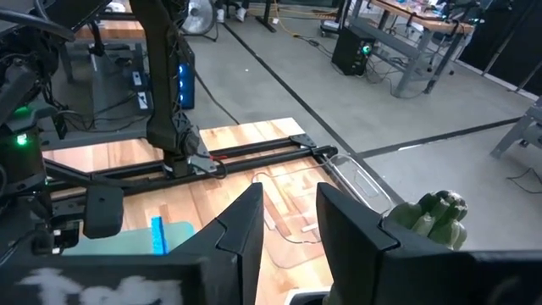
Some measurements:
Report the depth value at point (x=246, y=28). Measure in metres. Looks like 4.253 m.
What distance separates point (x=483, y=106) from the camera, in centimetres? Its depth is about 345.3 cm.
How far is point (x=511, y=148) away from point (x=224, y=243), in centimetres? Looks like 359.7 cm.
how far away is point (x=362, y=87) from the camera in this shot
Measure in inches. Roughly 128.2 in from the viewpoint.
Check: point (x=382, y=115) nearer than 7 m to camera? Yep.
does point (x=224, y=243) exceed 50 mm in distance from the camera Yep.
